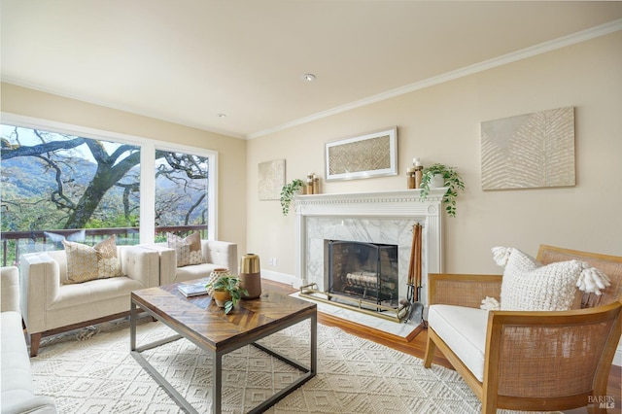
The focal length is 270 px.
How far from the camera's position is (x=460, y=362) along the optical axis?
4.91ft

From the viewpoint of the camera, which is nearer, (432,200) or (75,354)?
(75,354)

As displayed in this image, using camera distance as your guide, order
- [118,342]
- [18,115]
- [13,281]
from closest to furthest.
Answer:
[13,281], [118,342], [18,115]

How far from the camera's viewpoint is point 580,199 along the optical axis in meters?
2.12

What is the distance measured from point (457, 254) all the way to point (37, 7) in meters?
3.82

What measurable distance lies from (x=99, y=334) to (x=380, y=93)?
12.2 ft

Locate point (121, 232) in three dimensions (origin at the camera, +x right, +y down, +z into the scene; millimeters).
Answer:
(-2477, 338, 3576)

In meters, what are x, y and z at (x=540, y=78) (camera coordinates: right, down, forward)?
(1.93, -1.08, 2.29)

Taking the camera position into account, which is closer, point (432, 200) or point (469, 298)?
point (469, 298)

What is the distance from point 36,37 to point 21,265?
187cm

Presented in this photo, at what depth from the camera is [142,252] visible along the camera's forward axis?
279 centimetres

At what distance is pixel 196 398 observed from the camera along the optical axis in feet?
5.31

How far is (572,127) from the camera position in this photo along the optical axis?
213 cm

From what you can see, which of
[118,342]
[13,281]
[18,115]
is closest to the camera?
[13,281]

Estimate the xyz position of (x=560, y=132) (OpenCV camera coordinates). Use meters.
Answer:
(1.99, -0.59, 2.17)

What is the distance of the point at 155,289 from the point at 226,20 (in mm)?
2116

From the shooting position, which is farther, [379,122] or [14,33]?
[379,122]

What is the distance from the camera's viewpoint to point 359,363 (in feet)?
6.60

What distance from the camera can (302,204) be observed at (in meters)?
3.88

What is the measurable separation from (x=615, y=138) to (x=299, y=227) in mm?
3160

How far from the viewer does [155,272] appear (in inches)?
112

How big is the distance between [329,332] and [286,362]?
63 centimetres

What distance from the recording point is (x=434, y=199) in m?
2.74
